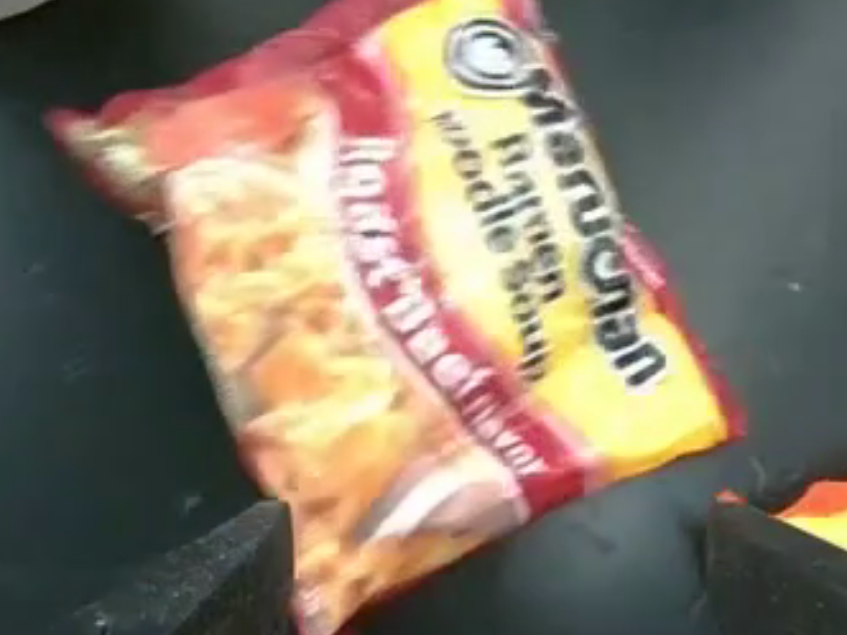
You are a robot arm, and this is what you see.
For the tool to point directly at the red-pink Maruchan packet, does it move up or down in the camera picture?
Go up to aim at the red-pink Maruchan packet.
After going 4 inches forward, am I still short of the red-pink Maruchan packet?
no
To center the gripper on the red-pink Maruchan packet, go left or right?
Easy: left.
